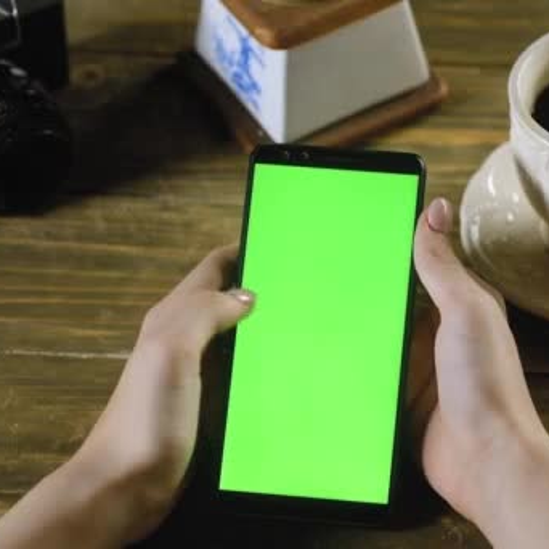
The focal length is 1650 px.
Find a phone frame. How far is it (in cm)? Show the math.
Location: (228, 344)
Endpoints: (276, 514), (341, 151)
Size in the image = √((341 − 276)² + (514 − 151)²) = 369 px
Real size ≈ 15.4 cm
Distance = focal length × real size / size in the image = 1650 × 15.4 / 369 = 68.9 cm
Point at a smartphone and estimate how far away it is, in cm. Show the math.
Location: (320, 334)
Endpoints: (297, 517), (342, 151)
Size in the image = √((342 − 297)² + (517 − 151)²) = 369 px
Real size ≈ 15.7 cm
Distance = focal length × real size / size in the image = 1650 × 15.7 / 369 = 70.2 cm
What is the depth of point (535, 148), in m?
0.710
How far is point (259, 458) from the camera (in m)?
0.687
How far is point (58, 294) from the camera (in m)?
0.766
